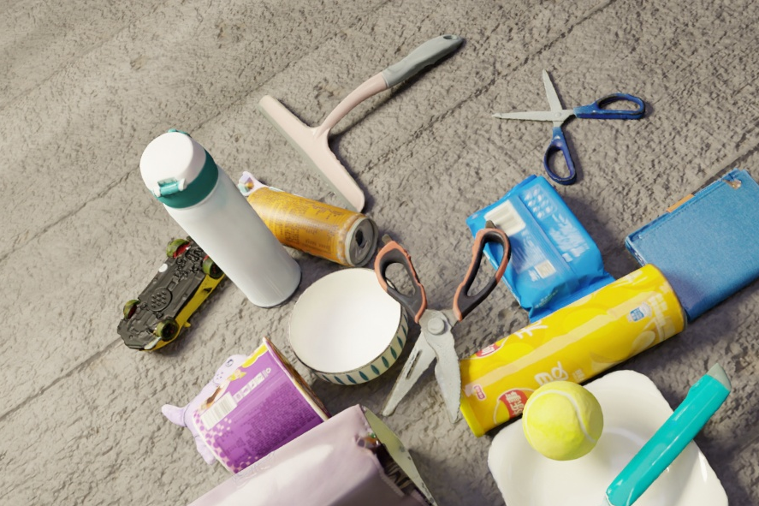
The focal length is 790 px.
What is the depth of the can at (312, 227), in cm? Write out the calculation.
Opposite edges: (247, 200), (378, 237)
True size across the view ≈ 14.9 cm
Apparent size = √((378 − 247)² + (237 − 200)²) = 136 px
Depth = focal length × true size / apparent size = 790 × 14.9 / 136 = 86.6 cm
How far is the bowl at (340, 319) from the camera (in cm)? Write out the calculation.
Opposite edges: (286, 328), (408, 328)
True size across the view ≈ 12.0 cm
Apparent size = 408 − 286 = 122 px
Depth = focal length × true size / apparent size = 790 × 12.0 / 122 = 77.7 cm
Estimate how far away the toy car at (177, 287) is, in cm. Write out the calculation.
Opposite edges: (204, 251), (131, 349)
True size across the view ≈ 13.5 cm
Apparent size = √((204 − 131)² + (349 − 251)²) = 122 px
Depth = focal length × true size / apparent size = 790 × 13.5 / 122 = 87.4 cm
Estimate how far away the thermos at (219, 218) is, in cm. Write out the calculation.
Opposite edges: (151, 140), (287, 300)
True size across the view ≈ 20.7 cm
Apparent size = √((287 − 151)² + (300 − 140)²) = 210 px
Depth = focal length × true size / apparent size = 790 × 20.7 / 210 = 77.9 cm
